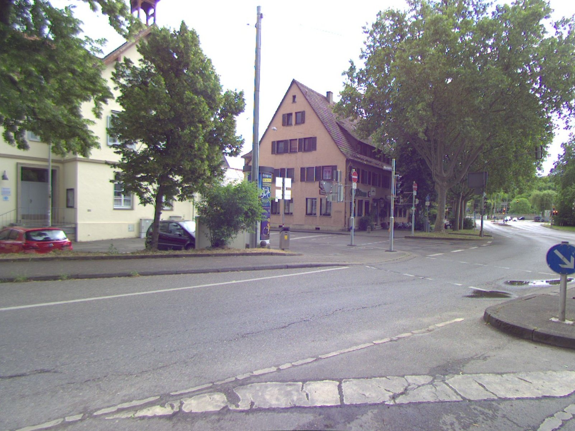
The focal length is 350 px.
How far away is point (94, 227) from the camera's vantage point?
21710 mm

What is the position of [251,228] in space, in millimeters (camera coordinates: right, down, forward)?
(-1461, 514, 14815)

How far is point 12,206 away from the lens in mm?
20974

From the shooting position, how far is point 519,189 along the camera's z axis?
49341 millimetres

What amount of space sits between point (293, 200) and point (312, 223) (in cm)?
318

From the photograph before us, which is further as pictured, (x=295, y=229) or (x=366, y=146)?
(x=366, y=146)

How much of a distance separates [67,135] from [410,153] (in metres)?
30.4

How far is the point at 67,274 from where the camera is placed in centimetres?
787

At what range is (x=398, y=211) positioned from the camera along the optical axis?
147 feet

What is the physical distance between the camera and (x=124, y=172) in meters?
12.8

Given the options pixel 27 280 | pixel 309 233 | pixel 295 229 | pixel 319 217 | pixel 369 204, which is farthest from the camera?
pixel 369 204

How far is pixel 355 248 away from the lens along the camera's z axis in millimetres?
16241

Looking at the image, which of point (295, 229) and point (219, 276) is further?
point (295, 229)

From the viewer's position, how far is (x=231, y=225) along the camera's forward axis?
39.9ft

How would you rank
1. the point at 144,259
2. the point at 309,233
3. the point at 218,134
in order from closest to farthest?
1. the point at 144,259
2. the point at 218,134
3. the point at 309,233

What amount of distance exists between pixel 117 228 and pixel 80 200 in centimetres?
258

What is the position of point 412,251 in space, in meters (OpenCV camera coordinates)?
(5.35, 1.50, 14.81)

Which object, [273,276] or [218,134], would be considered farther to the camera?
[218,134]

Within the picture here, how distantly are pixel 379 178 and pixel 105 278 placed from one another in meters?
34.8

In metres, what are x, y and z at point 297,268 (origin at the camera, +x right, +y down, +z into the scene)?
(0.28, 1.41, 9.85)

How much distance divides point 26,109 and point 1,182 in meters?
10.2

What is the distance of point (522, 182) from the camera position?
4937cm

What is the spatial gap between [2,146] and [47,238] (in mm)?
11551
